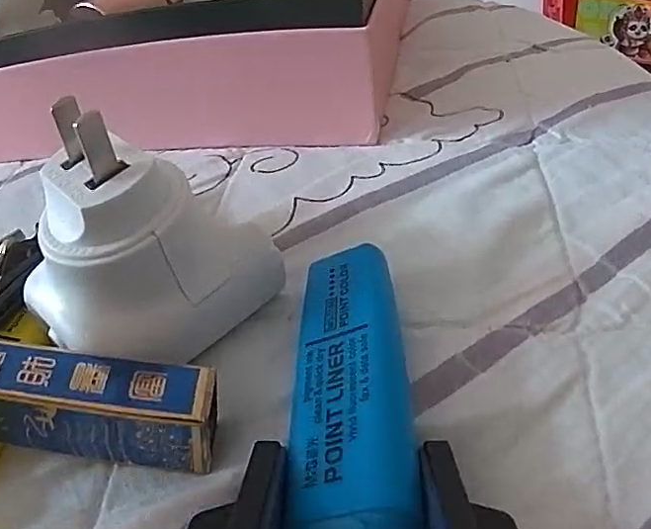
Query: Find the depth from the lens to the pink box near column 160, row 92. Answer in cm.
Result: 22.2 cm
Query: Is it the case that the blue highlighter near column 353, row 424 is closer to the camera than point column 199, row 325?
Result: yes
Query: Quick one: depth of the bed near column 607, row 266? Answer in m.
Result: 0.155 m
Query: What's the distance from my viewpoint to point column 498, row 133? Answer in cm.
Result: 21.8 cm
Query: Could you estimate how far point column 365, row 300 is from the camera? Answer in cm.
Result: 13.8 cm
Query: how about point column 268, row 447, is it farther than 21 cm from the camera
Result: no
